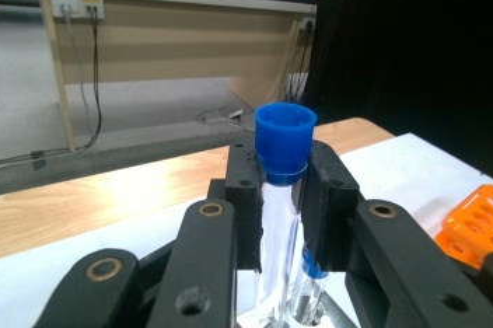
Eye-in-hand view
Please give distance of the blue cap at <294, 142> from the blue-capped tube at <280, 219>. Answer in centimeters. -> 2.6 cm
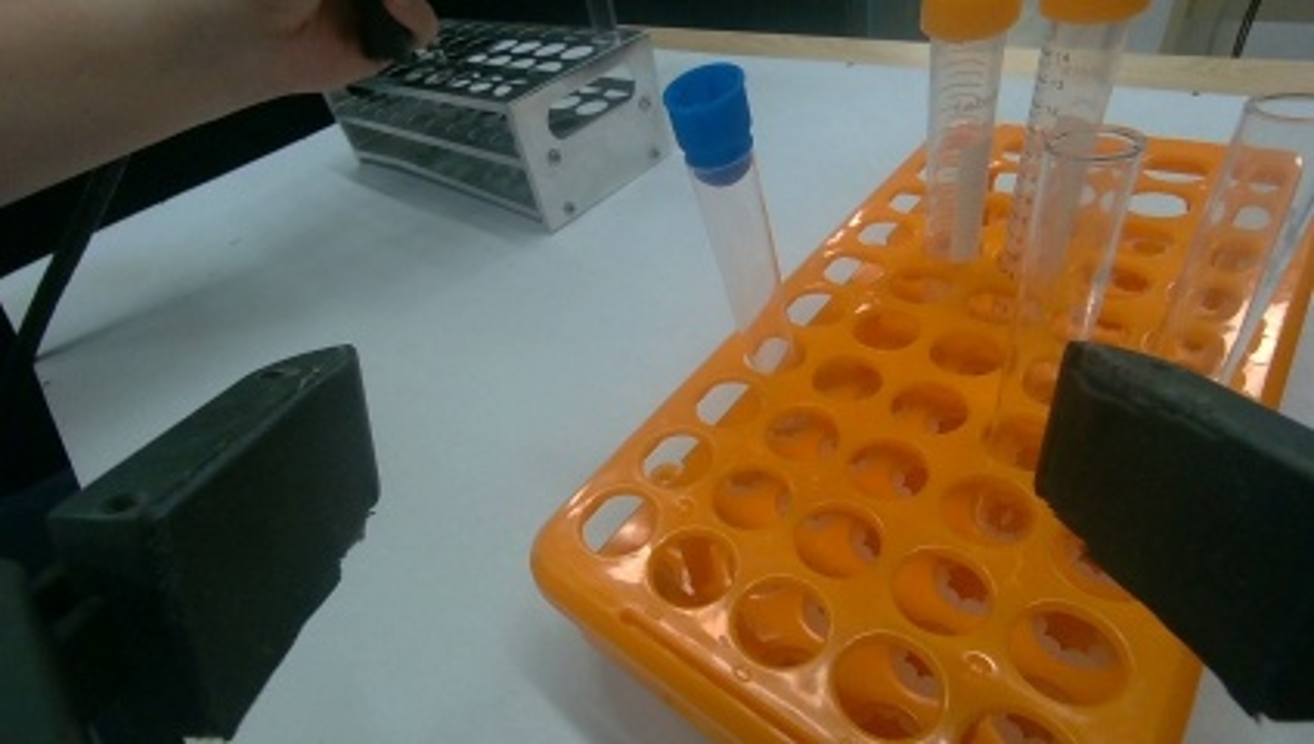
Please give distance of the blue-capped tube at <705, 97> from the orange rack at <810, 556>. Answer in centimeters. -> 9.8 cm
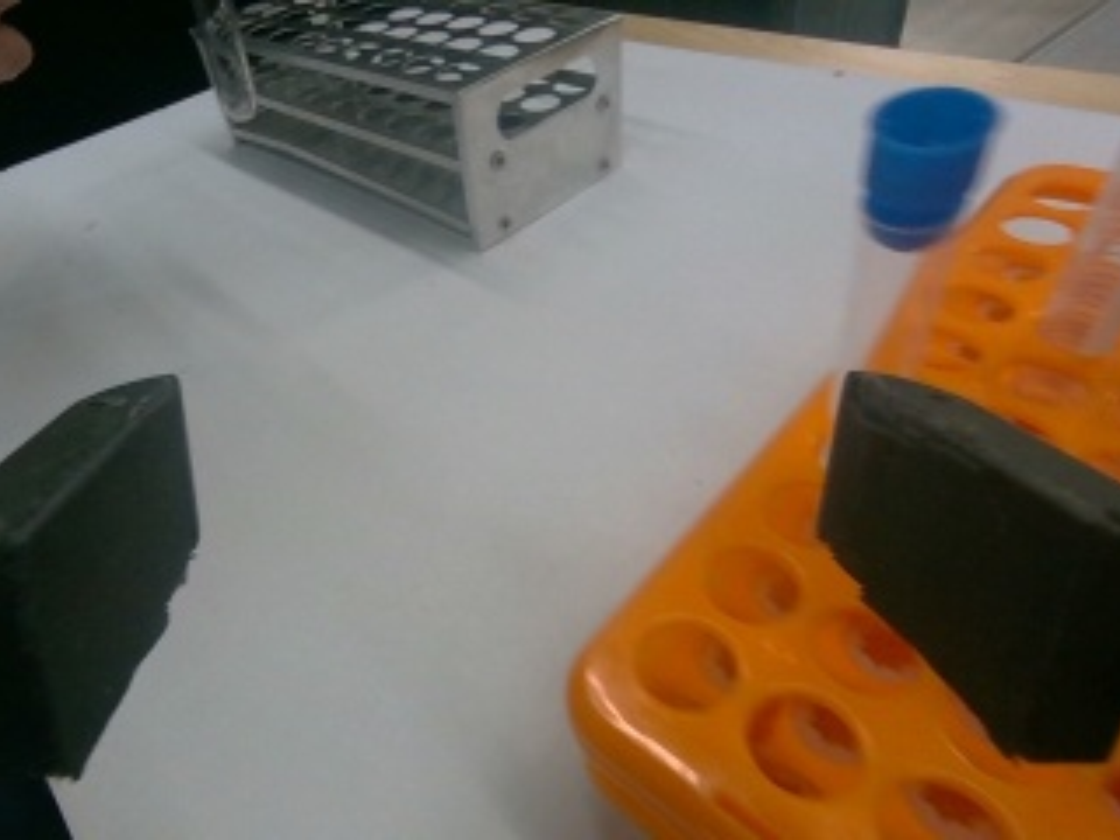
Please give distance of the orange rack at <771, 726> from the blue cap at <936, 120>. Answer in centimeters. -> 9.9 cm
